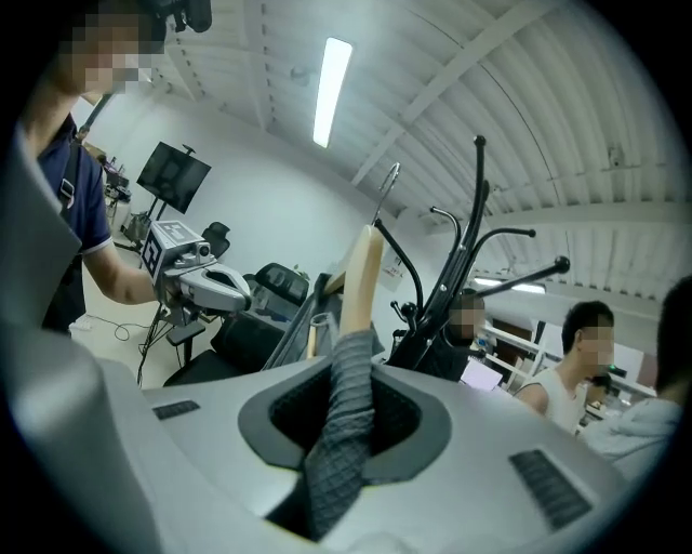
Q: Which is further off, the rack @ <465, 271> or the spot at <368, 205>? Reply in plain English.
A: Of the rack @ <465, 271> and the spot at <368, 205>, the one with the larger depth is the spot at <368, 205>.
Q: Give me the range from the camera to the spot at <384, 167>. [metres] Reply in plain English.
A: Along the camera's viewing axis, the spot at <384, 167> is 1.88 m out.
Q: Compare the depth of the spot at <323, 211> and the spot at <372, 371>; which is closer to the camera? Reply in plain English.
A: Out of the spot at <323, 211> and the spot at <372, 371>, closest to the camera is the spot at <372, 371>.
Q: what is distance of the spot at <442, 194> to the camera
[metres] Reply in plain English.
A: The range from the camera to the spot at <442, 194> is 1.73 m.
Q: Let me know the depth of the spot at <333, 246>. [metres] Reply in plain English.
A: The distance from the camera to the spot at <333, 246> is 2.38 m.
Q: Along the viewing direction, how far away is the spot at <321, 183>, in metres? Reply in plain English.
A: The spot at <321, 183> sits 2.25 m from the camera.
